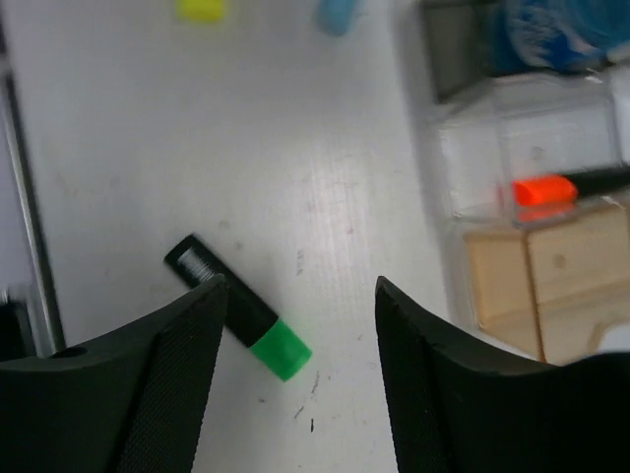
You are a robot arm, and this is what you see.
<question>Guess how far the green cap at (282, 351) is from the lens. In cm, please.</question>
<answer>23.1</answer>
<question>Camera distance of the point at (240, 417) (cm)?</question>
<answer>24.4</answer>
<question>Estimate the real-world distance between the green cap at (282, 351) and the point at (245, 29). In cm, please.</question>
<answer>19.8</answer>
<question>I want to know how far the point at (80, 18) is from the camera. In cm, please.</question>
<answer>21.7</answer>
